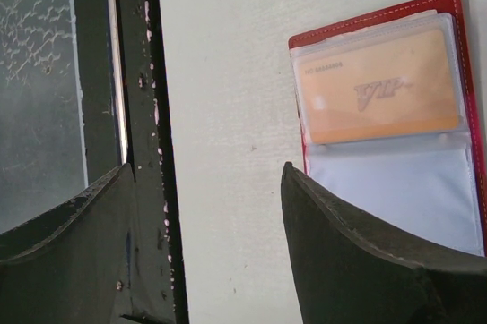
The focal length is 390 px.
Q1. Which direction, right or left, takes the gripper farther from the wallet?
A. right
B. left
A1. B

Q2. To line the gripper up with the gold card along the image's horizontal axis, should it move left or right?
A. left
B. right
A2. B

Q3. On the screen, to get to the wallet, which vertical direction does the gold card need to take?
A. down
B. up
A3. A

